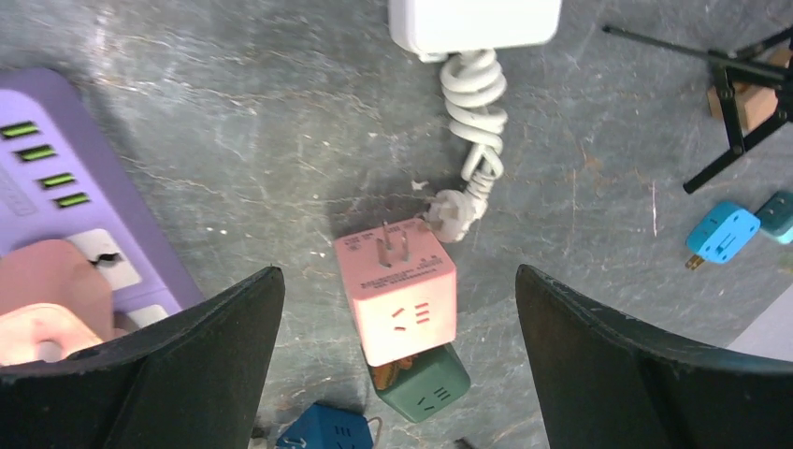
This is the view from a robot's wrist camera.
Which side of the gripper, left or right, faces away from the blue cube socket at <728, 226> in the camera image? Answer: left
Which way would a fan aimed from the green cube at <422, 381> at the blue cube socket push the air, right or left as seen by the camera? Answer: right
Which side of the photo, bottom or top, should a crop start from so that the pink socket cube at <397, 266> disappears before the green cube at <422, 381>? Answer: top
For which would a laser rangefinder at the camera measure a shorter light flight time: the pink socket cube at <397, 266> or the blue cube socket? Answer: the pink socket cube
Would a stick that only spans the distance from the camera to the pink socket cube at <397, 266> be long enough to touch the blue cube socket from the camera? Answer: no
